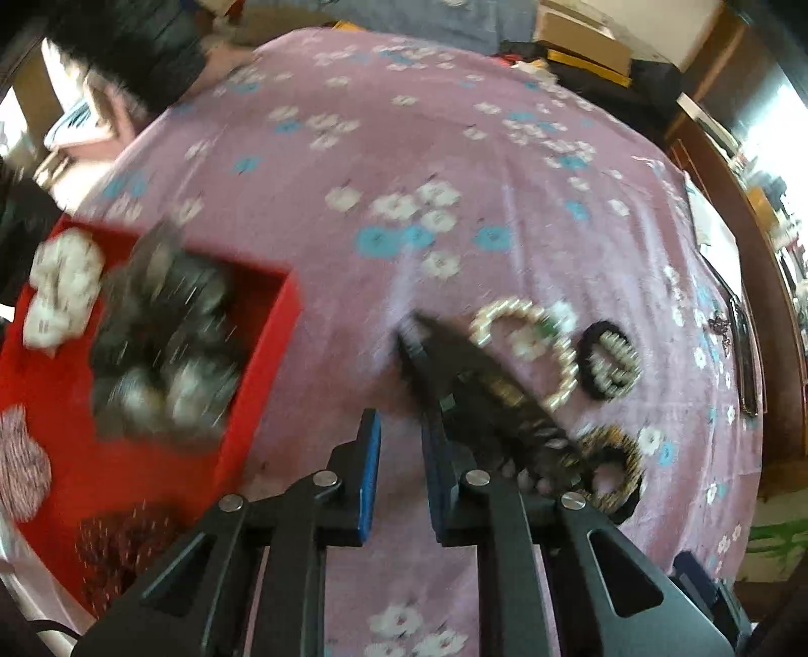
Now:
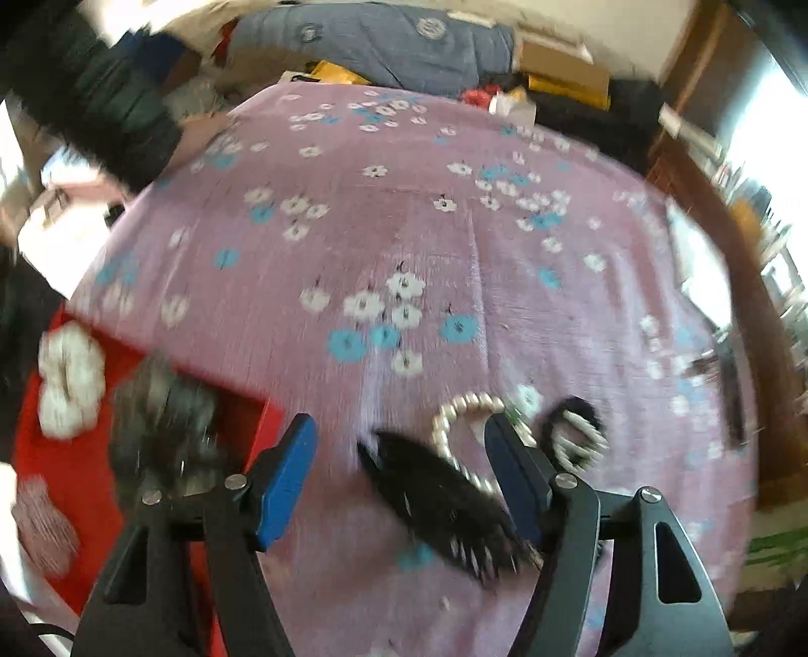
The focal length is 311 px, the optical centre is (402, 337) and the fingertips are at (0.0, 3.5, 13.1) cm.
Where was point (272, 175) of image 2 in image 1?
[297, 99]
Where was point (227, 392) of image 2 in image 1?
[241, 268]
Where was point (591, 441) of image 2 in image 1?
[626, 370]
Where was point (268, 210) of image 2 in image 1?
[294, 125]
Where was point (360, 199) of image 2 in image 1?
[389, 120]
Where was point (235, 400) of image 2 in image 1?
[250, 283]
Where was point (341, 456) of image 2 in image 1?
[369, 354]
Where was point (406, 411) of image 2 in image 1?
[442, 310]
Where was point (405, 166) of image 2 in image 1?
[434, 99]
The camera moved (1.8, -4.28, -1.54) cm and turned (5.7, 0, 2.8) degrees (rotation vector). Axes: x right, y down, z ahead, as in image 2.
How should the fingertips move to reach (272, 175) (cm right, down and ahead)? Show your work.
Match in image 1: (297, 99)
Lens distortion: too large to triangulate
Depth ≈ 26.1 cm
Right of the camera ≈ -13.0 cm
Down from the camera ≈ -16.2 cm
Offset = (right, down, depth) − fingertips = (-13.0, -16.2, 26.1) − (0.0, 3.5, 13.1) = (-13.0, -19.7, 13.0) cm
If I closed now, would that point be between the fingertips? no
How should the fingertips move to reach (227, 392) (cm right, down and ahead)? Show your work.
Match in image 1: (241, 268)
Lens distortion: too large to triangulate
Depth ≈ 14.4 cm
Right of the camera ≈ -9.2 cm
Down from the camera ≈ 2.9 cm
Offset = (right, down, depth) − fingertips = (-9.2, 2.9, 14.4) − (0.0, 3.5, 13.1) = (-9.2, -0.6, 1.3) cm
If I closed now, would that point be between the fingertips? no
